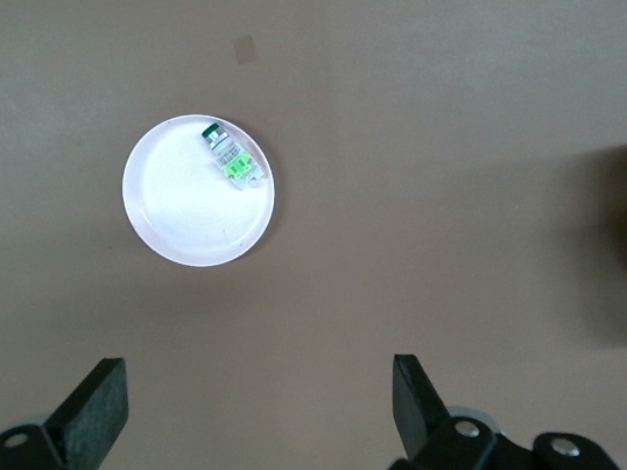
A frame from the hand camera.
Tell me if the tool tip is pointed at the plate at (188, 212) with no more than 5 centimetres of miss. Return a boolean. -> false
Does the TCP fall short of the plate at (188, 212) after 20 centimetres along its heading? Return a boolean. -> true
